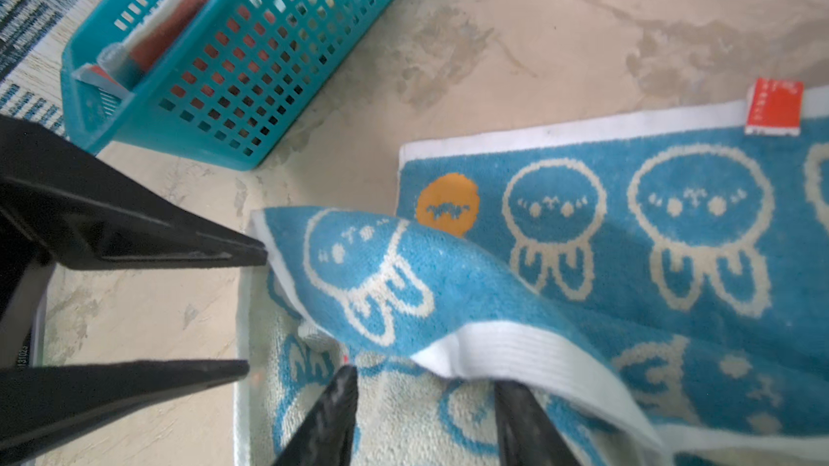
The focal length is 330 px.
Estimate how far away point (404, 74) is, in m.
0.261
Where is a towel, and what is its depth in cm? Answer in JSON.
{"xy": [655, 263], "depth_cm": 14.4}
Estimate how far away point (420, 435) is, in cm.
12.4
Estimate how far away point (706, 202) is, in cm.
14.4
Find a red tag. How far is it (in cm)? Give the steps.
Location: (773, 119)
Edges: (772, 135), (777, 79)
Apparent size = √((777 − 772)² + (135 − 79)²) = 56 px
Actual size ≈ 2.4 cm
Depth = focal length × actual size / apparent size = 330 × 2.4 / 56 = 14.1 cm
